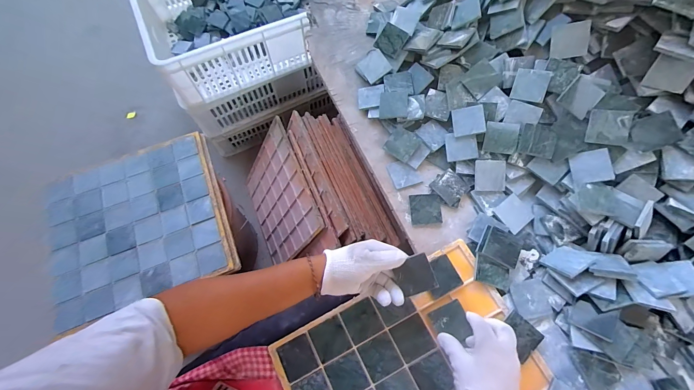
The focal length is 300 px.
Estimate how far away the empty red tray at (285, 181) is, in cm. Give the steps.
Edges: (277, 117), (275, 263)
Real size ≈ 41.4 cm
Size in pixels = √((277 − 275)² + (263 − 117)²) = 146 px
Depth = focal length × real size / size in pixels = 300 × 41.4 / 146 = 85.1 cm
